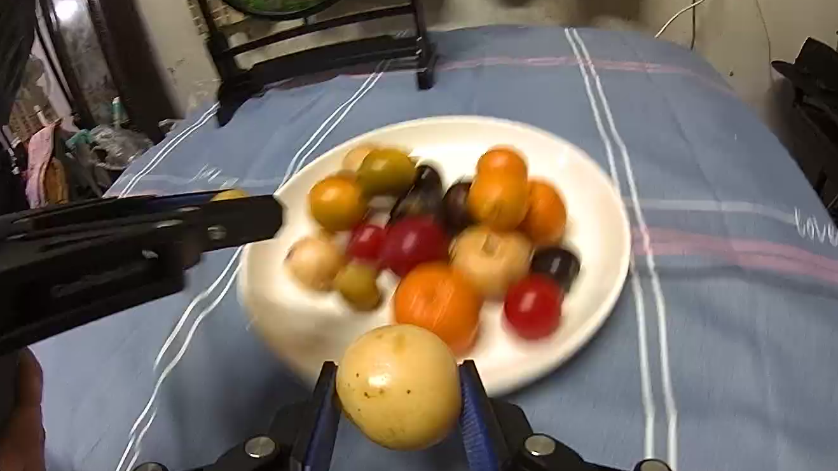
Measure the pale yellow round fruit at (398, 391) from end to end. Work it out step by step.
Real size ≈ 3.5 cm
Edge pixels: (388, 326), (408, 449)
Apparent size = √((408 − 388)² + (449 − 326)²) = 125 px
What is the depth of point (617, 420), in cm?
16.2
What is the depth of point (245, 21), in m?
1.120
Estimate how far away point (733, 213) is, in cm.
21.6
